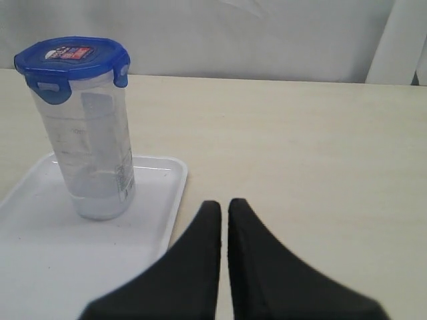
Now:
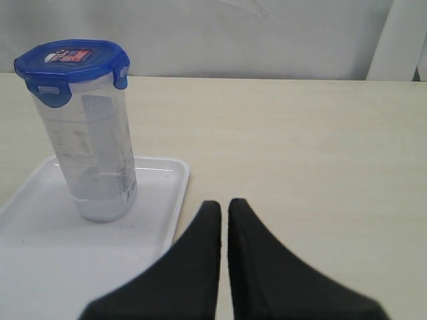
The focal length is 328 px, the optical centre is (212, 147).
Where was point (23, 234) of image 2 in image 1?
[19, 231]
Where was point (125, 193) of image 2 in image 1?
[123, 191]
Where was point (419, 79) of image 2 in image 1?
[418, 83]
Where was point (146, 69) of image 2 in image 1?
[146, 67]
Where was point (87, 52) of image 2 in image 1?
[87, 49]
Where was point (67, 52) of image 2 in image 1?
[67, 49]
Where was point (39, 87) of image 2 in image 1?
[38, 84]
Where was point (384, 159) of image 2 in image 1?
[382, 162]
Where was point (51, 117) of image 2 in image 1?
[50, 113]
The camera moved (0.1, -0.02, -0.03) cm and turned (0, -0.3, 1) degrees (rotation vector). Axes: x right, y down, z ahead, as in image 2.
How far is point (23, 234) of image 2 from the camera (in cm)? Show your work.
Same point in image 1: (19, 231)
Lens distortion: small
Corrected for the turn = (19, 231) rotated by (0, 0.3, -1) degrees = (23, 234)
Shift in x = 23 - 23 = 0 px, too small to triangulate
Depth ≈ 34.9 cm
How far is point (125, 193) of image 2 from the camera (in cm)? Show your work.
Same point in image 1: (123, 191)
Lens distortion: small
Corrected for the turn = (123, 191) rotated by (0, 0.3, -1) degrees = (126, 192)
Shift in x = 126 - 125 = 1 px, too small to triangulate
Depth ≈ 35.6 cm
